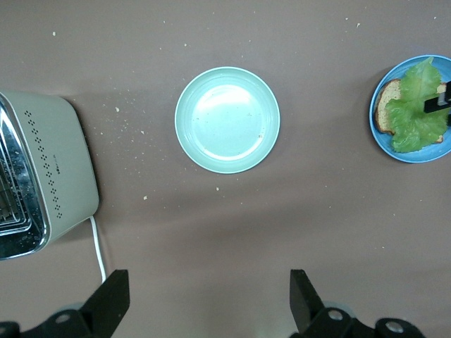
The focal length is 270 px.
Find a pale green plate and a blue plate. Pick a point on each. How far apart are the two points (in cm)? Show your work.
Pale green plate: pixel (227, 120), depth ~ 53.2 cm
Blue plate: pixel (375, 113), depth ~ 51.3 cm
Difference in the image plane ~ 28.0 cm
Depth difference = 53.2 - 51.3 = 1.9 cm
Distance = sqrt(difference in the image plane**2 + depth difference**2) = sqrt(28.0**2 + 1.9**2) = 28.1 cm
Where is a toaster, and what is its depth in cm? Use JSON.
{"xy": [49, 176], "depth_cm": 40.9}
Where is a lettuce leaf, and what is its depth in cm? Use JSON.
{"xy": [416, 105], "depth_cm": 49.2}
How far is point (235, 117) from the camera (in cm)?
53.1
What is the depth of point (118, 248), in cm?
58.6
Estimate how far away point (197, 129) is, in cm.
53.5
